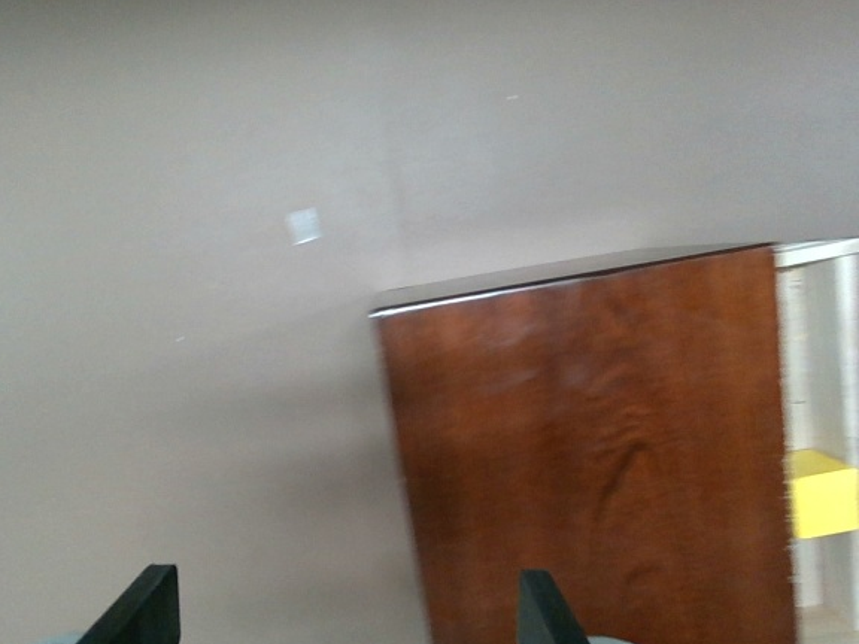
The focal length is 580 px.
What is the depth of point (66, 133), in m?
0.538
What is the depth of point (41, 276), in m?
0.559
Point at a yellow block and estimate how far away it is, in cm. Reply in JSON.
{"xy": [823, 486], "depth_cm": 42.7}
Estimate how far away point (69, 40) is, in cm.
52.5
